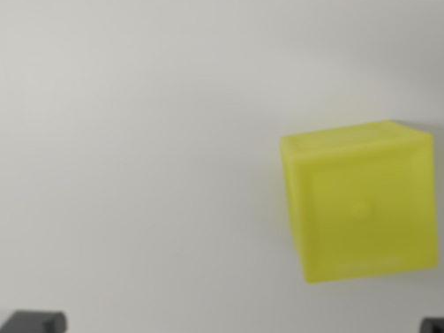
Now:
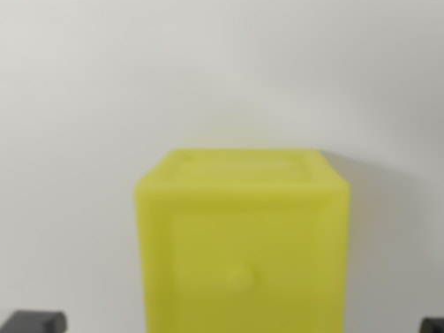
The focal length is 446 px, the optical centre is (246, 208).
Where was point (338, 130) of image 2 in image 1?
[404, 103]
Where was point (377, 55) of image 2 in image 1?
[427, 44]
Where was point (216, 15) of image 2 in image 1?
[308, 35]
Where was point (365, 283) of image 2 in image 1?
[437, 216]
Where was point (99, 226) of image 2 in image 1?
[234, 200]
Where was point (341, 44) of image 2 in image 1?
[400, 41]
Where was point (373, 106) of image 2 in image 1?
[429, 82]
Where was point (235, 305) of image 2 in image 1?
[360, 229]
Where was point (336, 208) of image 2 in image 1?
[423, 153]
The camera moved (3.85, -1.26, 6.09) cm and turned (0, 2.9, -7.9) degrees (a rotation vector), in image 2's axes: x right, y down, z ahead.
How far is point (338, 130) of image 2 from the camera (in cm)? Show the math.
Same point in image 1: (404, 103)
Lens distortion: small
Corrected for the turn = (404, 103) rotated by (0, -2.9, 7.9) degrees = (392, 126)
Shift in x = 392 - 338 = 54 px
Pixels from centre = 392 - 246 = 146 px
Depth = (focal length * move right - pixels from centre * move ahead) / shift = (446 * 3.85 - 146 * 6.09) / 54 = (1717.1 - 889.14) / 54 = 827.96 / 54 = 15.3 cm
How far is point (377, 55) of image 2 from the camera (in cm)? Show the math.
Same point in image 1: (427, 44)
Lens distortion: small
Corrected for the turn = (427, 44) rotated by (0, -2.9, 7.9) degrees = (421, 72)
Shift in x = 421 - 377 = 44 px
Pixels from centre = 421 - 246 = 175 px
Depth = (focal length * move right - pixels from centre * move ahead) / shift = (446 * 3.85 - 175 * 6.09) / 44 = (1717.1 - 1065.75) / 44 = 651.35 / 44 = 14.8 cm
